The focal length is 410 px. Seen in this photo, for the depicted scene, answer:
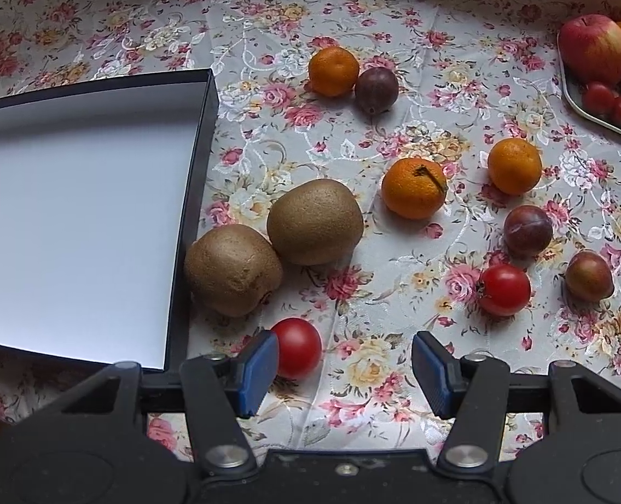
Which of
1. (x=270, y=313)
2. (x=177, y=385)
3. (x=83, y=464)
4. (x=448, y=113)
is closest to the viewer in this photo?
(x=83, y=464)

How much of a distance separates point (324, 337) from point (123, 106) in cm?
23.9

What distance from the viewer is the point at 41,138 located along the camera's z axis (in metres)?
0.294

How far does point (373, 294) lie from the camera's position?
25.0cm

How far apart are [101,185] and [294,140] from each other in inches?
5.94

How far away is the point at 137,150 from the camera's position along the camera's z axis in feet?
0.942

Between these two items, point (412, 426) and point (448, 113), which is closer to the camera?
point (412, 426)

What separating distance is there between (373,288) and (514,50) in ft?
0.926

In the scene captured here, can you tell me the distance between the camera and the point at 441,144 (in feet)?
0.954

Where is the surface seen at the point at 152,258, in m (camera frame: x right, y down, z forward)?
(-0.105, 0.005, 0.258)

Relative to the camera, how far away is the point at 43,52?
34.2cm

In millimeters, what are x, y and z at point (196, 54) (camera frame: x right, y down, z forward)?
(-108, -178, 331)

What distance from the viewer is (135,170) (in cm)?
28.1

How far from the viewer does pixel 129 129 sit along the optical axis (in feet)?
0.962

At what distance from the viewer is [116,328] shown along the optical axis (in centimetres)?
24.2

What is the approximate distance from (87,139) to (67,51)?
16.4cm

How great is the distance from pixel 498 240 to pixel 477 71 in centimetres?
16.7

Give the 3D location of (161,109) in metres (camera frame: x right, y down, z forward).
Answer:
(-0.121, -0.112, 0.297)

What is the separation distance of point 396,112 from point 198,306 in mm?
205

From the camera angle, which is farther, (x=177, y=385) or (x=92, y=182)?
(x=92, y=182)

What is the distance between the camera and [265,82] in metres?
0.315

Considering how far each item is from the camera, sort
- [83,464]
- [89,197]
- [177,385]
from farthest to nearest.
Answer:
1. [89,197]
2. [177,385]
3. [83,464]
